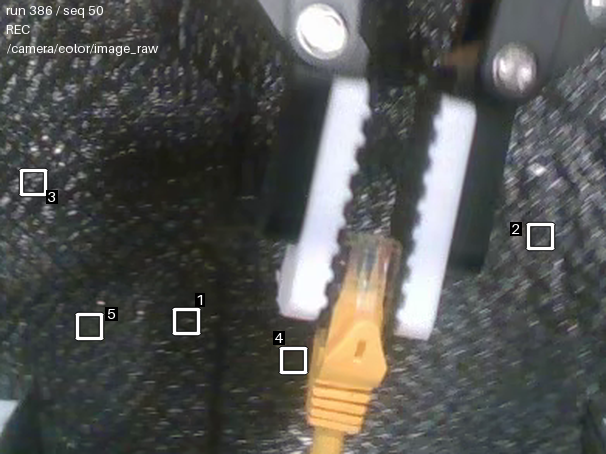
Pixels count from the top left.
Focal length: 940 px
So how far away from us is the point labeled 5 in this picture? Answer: Around 46.8 cm.
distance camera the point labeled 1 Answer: Around 46.9 cm.
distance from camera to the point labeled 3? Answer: Around 47.3 cm.
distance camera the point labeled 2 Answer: Around 48.1 cm.
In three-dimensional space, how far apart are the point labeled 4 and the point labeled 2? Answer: Around 14.0 cm.
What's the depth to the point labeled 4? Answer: Around 46.8 cm.
